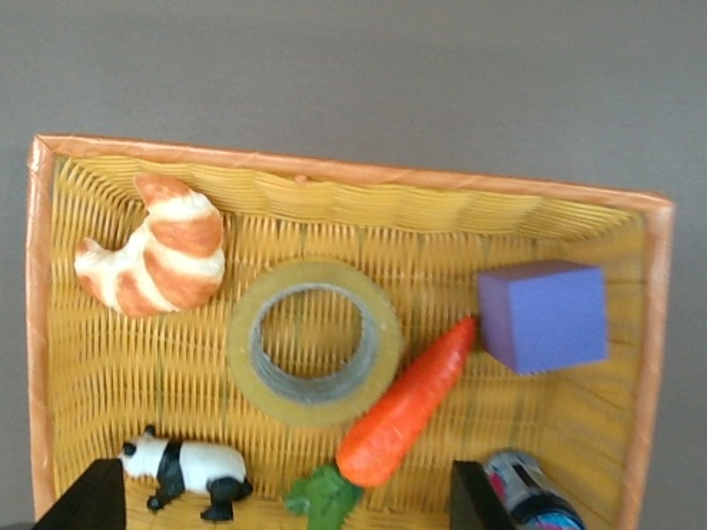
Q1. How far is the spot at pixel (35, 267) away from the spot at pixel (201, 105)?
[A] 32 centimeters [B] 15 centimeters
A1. B

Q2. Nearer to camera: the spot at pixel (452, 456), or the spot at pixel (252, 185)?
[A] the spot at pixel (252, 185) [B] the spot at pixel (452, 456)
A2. A

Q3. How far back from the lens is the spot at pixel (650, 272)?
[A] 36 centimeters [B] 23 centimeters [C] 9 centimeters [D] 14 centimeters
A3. A

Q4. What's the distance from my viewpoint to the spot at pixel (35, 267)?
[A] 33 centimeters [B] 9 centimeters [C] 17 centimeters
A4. A

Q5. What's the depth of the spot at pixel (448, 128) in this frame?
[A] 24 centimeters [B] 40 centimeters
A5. B

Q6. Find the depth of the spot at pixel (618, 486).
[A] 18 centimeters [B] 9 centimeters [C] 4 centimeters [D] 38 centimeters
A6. D

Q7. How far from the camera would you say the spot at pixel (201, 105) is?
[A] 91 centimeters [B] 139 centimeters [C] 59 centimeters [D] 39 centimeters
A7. D

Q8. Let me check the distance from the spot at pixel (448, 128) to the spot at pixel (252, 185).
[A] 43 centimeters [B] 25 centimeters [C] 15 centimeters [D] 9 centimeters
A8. C

